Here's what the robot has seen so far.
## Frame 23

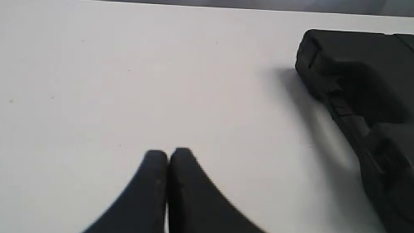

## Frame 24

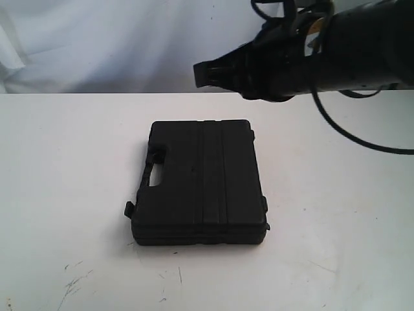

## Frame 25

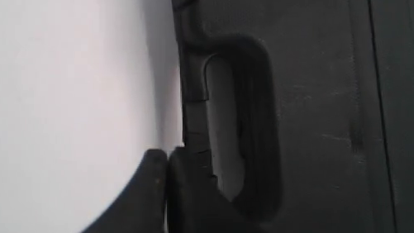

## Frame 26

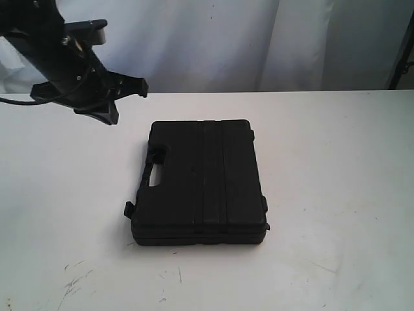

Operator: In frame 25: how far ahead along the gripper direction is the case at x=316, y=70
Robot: 138 mm.
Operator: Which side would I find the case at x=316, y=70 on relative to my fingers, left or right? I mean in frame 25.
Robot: Right.
